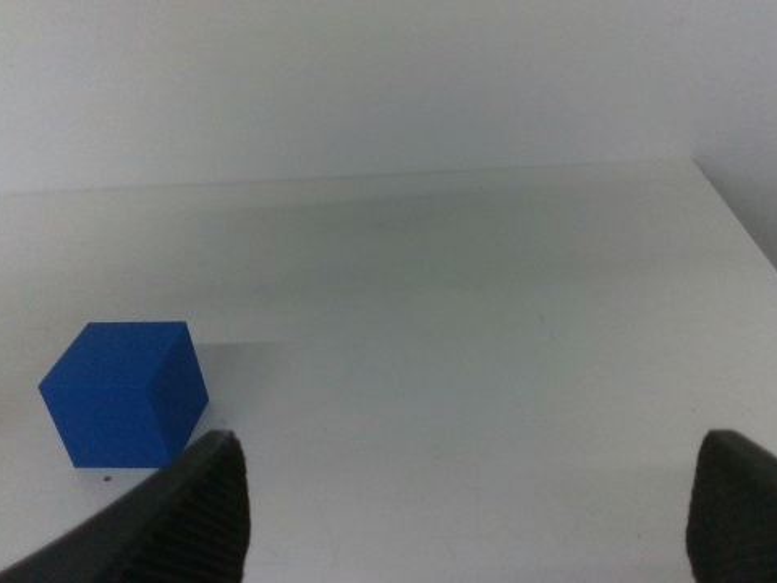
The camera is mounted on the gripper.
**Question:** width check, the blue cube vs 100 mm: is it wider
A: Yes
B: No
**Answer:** B

